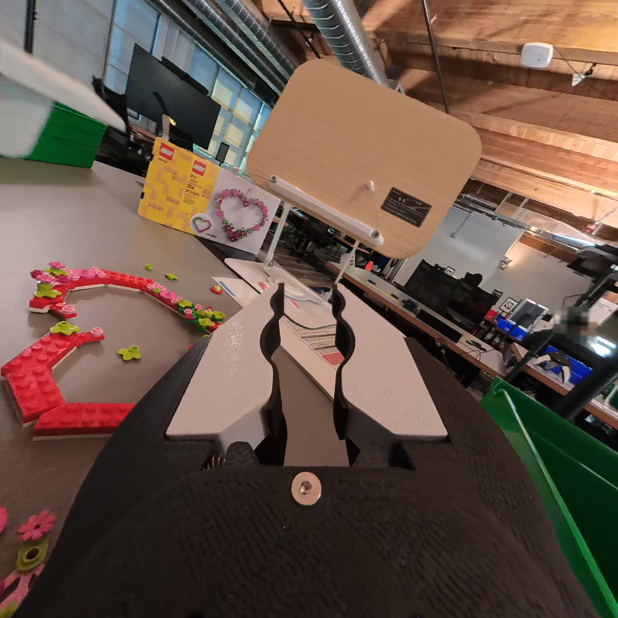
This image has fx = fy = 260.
Measure how much further back the instruction sheet at (317,344) is relative to the bare red angled segment at (43,384).
A) 0.125 m B) 0.071 m C) 0.220 m
=> C
Could you estimate how far the point at (55,130) is from the camera?
A) 0.341 m B) 0.479 m C) 0.671 m D) 0.243 m
=> B
Does the camera see the point at (198,390) at a greater distance than the point at (495,521)?
A) No B) Yes
=> B
What's the depth of the point at (295,594) in this frame?
A) 0.081 m B) 0.038 m
=> B
